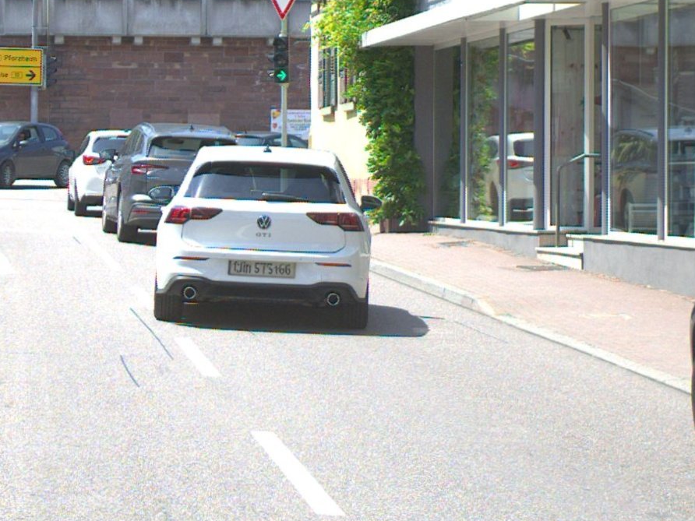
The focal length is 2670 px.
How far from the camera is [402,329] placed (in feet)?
70.8

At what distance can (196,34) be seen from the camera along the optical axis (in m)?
74.6

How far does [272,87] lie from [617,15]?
45189mm

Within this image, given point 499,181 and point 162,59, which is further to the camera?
point 162,59

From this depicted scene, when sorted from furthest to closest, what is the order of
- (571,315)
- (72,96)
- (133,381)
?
(72,96) > (571,315) > (133,381)

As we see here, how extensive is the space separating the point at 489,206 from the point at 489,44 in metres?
2.10

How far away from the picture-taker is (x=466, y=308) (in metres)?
24.9

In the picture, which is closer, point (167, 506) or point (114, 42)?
point (167, 506)

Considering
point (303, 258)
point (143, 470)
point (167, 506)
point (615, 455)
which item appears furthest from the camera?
point (303, 258)

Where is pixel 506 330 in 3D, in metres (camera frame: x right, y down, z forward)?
(1.30, 0.57, 22.05)

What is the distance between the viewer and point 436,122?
122 feet

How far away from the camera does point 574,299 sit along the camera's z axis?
974 inches

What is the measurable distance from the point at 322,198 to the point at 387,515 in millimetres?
9905

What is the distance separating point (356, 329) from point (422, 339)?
71cm

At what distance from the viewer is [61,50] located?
7340 cm

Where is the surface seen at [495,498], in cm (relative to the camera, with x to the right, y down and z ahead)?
(65, 104, 1182)

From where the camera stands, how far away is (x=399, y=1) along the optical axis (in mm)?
36861

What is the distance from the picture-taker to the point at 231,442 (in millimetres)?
13355

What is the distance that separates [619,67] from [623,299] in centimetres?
655

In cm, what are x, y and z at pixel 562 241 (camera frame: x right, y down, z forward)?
(244, -22, 3051)

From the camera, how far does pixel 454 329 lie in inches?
859

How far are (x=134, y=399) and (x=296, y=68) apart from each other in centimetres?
6018

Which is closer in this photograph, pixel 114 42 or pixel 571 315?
pixel 571 315
